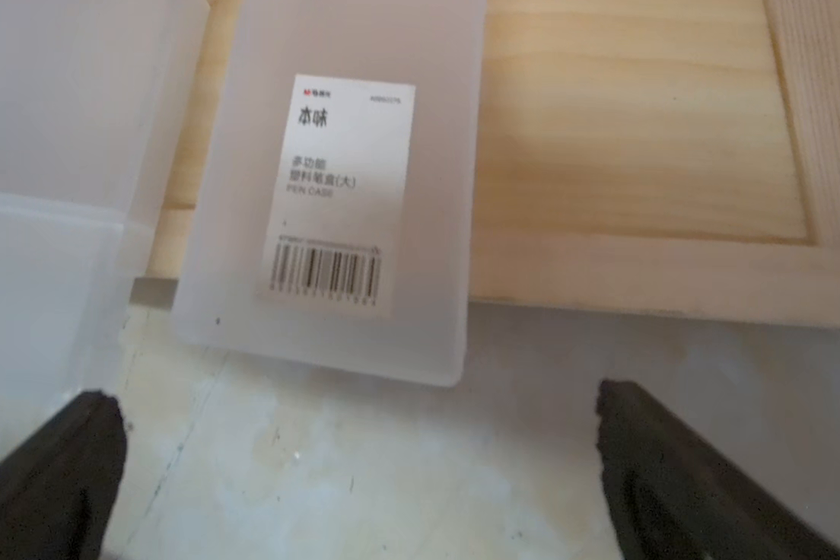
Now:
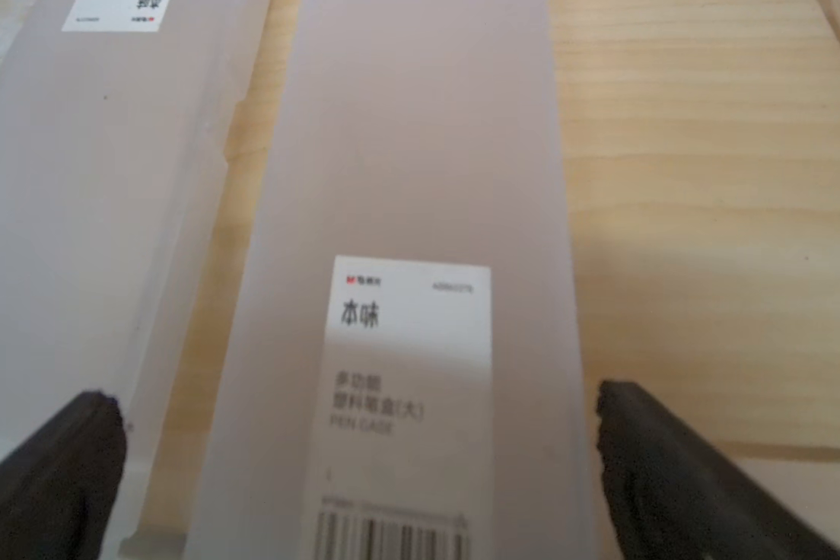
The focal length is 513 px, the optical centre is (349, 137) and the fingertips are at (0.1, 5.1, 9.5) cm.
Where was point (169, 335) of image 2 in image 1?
[164, 135]
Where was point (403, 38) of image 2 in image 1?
out of view
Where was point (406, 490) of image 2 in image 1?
[339, 232]
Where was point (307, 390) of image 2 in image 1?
[271, 168]
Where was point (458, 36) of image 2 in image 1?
out of view
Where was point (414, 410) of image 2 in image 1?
[349, 182]
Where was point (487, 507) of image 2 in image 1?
[395, 244]
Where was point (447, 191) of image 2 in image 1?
[389, 28]
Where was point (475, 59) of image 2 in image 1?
out of view
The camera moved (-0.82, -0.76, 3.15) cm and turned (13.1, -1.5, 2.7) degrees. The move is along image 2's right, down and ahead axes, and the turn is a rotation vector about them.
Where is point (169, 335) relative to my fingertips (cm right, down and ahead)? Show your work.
Match in image 1: (164, 135)
Lens distortion: small, but non-square pixels can throw off triangulation
Depth by eye ≈ 11.9 cm
Right of the camera ≈ -4.2 cm
Down from the camera ≈ 4.3 cm
From the fingertips = (right, down, depth) - fingertips = (-4.2, 4.3, 11.9) - (0.1, 5.1, 9.5) = (-4.3, -0.8, 2.4) cm
Would closing now pinch that exact spot? no
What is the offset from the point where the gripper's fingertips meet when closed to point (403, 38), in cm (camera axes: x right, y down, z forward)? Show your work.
Match in image 1: out of view, so can't triangulate
Depth by eye ≈ 15.3 cm
Right of the camera ≈ 1.6 cm
Down from the camera ≈ -2.8 cm
From the fingertips = (right, down, depth) - fingertips = (1.6, -2.8, 15.3) - (0.1, 5.1, 9.5) = (1.5, -7.9, 5.8) cm
Would closing now pinch that exact spot? no
